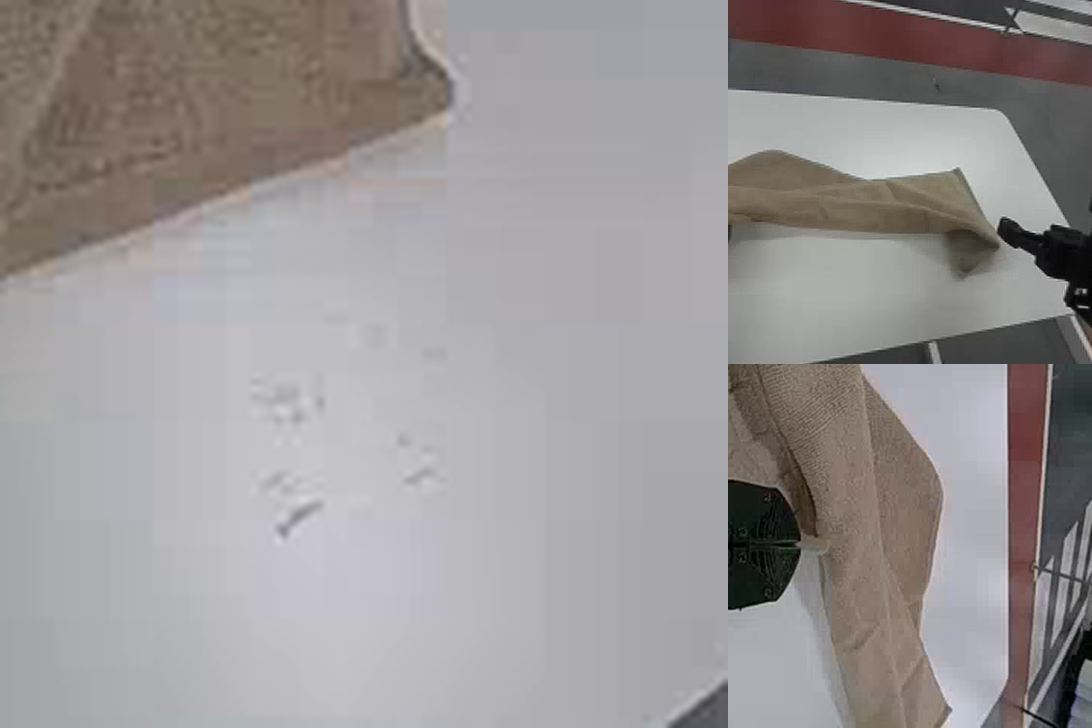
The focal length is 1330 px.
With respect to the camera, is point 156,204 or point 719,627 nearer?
point 156,204

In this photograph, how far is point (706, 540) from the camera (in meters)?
0.523

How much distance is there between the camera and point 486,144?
432 mm

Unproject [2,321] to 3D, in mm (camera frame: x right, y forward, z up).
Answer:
(-84, 322, 10)

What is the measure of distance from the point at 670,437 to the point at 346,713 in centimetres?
18.1

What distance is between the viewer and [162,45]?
34.9 cm

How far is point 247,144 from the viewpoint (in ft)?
1.198

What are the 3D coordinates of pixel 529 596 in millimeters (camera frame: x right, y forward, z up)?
(57, 450, -79)

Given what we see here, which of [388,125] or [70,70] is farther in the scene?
[388,125]

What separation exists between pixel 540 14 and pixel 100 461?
8.64 inches

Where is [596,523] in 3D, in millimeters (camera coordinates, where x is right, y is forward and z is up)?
(85, 475, -57)

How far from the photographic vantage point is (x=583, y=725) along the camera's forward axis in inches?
18.50

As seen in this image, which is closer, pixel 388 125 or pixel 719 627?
pixel 388 125

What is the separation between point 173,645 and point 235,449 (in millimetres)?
54

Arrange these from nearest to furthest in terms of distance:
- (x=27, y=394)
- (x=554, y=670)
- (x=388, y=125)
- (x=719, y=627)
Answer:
(x=27, y=394)
(x=388, y=125)
(x=554, y=670)
(x=719, y=627)

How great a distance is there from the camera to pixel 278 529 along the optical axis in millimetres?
377

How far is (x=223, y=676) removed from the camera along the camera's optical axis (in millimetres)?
365

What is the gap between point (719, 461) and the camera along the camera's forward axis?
53.0cm

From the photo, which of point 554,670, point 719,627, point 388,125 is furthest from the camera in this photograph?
point 719,627

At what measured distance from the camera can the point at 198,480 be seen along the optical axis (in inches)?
14.12

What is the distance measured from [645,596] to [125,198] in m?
0.261

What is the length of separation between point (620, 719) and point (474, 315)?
0.552 feet

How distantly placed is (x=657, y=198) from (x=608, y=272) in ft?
0.140
